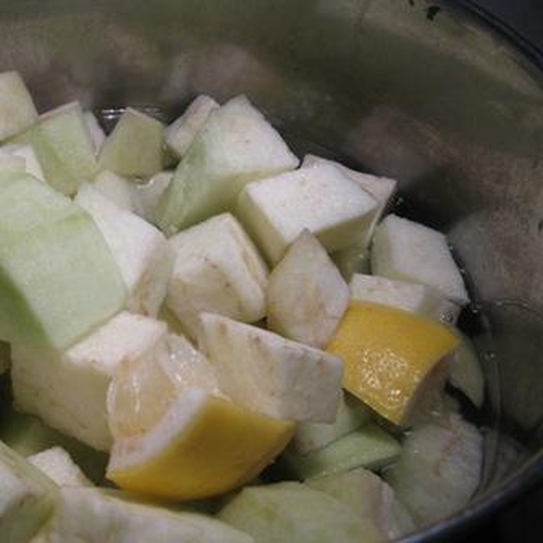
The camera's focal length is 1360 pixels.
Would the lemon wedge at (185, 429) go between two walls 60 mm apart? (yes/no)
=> yes
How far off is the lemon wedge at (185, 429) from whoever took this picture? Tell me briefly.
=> It's roughly 265 mm from the lens.
